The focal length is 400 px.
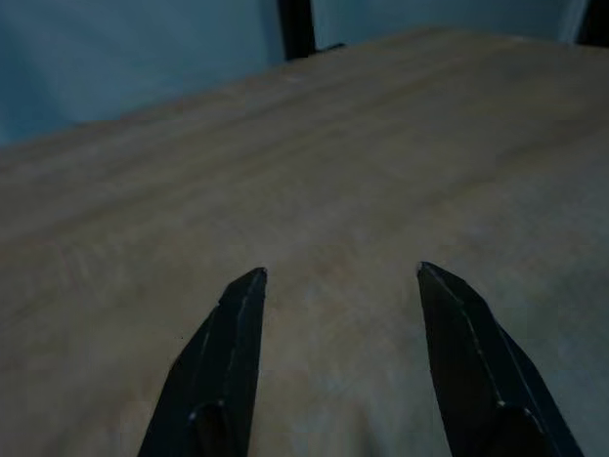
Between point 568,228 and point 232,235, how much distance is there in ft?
0.743

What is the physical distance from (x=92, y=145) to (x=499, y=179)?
16.39 inches

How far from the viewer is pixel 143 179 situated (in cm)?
37.2

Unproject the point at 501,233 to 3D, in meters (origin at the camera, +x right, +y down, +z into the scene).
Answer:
(0.130, 0.004, 0.259)

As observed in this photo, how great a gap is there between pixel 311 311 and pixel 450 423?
140mm

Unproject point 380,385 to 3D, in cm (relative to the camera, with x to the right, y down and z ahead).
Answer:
(3.5, 7.2, 18.2)

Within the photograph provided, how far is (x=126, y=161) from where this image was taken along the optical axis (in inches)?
15.91

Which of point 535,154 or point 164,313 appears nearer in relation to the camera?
point 164,313

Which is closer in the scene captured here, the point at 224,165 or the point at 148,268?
the point at 148,268

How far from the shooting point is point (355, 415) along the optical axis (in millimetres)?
172

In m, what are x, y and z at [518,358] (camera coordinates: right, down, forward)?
(0.040, 0.024, 0.073)

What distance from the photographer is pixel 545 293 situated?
0.215 meters

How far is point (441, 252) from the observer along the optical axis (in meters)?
0.250

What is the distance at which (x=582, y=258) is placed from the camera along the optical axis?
23.3 centimetres

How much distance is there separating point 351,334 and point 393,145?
0.752ft

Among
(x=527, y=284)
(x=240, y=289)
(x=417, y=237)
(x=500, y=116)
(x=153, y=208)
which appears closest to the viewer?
(x=240, y=289)

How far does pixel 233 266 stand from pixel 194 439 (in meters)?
0.198

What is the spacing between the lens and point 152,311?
232 mm

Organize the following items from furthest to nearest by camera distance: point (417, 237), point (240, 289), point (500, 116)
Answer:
1. point (500, 116)
2. point (417, 237)
3. point (240, 289)

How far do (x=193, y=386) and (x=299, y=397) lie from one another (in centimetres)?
12.3

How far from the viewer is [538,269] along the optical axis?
0.230 meters

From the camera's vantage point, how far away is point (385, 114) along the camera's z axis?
1.438ft

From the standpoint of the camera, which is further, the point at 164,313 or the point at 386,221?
the point at 386,221
